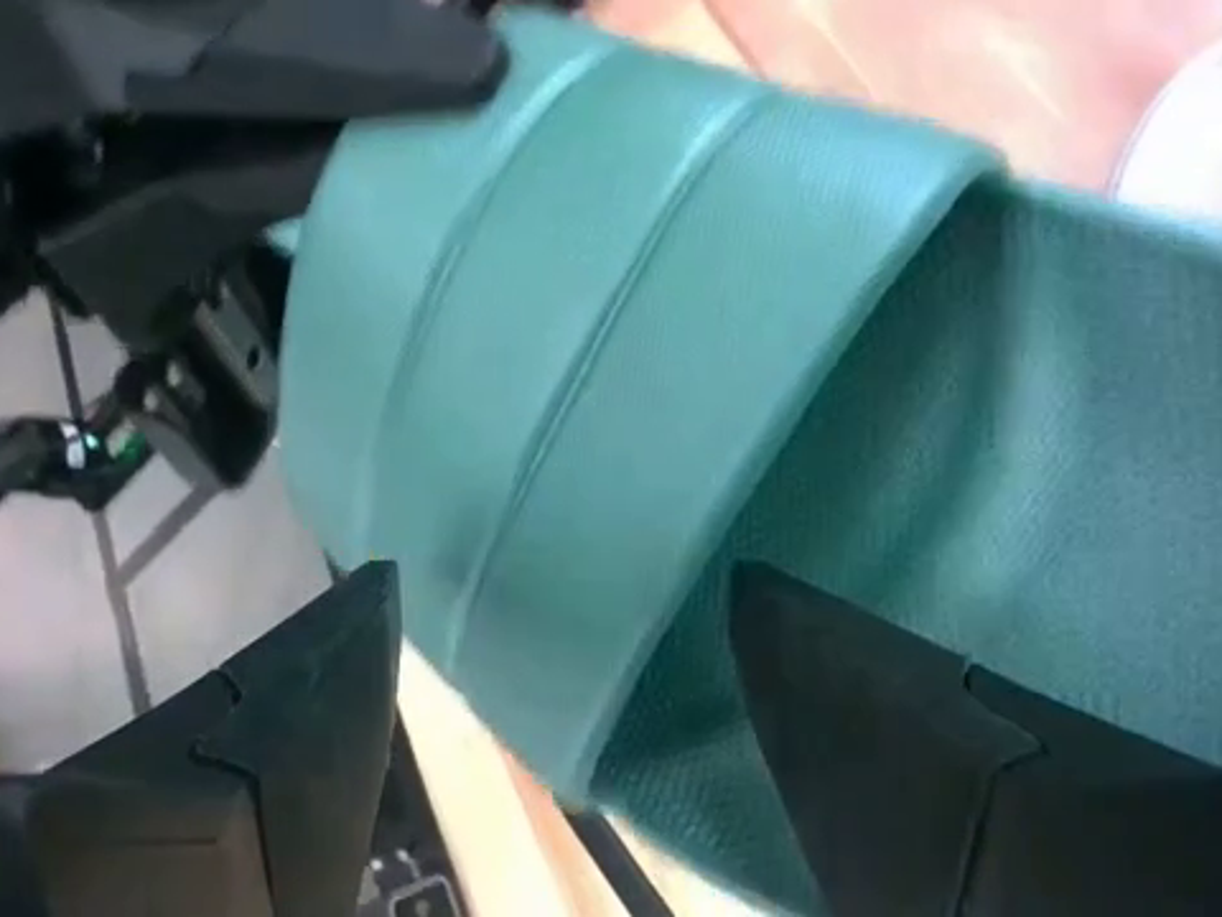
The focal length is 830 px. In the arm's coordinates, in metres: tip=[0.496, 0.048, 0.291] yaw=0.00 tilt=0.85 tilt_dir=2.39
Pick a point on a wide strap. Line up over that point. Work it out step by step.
Wide strap: pixel (586, 383)
Spot straight below the gripper: (586, 594)
Gap right in the image ≈ 0.010 m
Gap up in the image ≈ 0.024 m
Image right, in the arm's axes = (cos(yaw), sin(yaw)) = (cos(0.00), sin(0.00)) = (1.000, 0.000)
Image up, in the arm's axes = (-sin(yaw), cos(yaw)) = (0.000, 1.000)
Move = gap right · image right + gap up · image up = 0.010 · (1.000, 0.000) + 0.024 · (0.000, 1.000) = (0.010, 0.024) m
Goal = tip + move = (0.496, 0.048) + (0.010, 0.024) = (0.506, 0.072) m
Length of the move = √(0.010² + 0.024²) = 0.026 m
Lined up already (within 0.02 m)? 0.026 ≥ 0.02, so no
